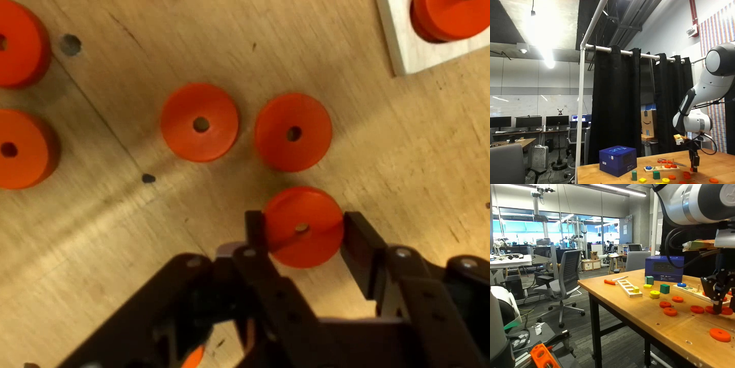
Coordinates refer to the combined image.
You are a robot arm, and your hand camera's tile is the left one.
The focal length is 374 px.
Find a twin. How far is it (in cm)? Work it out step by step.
Location: (199, 145)
Endpoints: (199, 82), (199, 162)
Span in the image = 162 - 82 = 80 px
True span ≈ 3.6 cm
Depth = focal length · true span / span in the image = 374 · 3.6 / 80 = 16.8 cm
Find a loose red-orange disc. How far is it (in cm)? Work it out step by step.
Location: (292, 153)
Endpoints: (254, 132), (332, 132)
Span in the image = 332 - 254 = 78 px
True span ≈ 3.6 cm
Depth = focal length · true span / span in the image = 374 · 3.6 / 78 = 17.3 cm
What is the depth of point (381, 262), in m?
0.129
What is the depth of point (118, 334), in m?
0.088
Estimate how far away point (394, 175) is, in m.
0.192
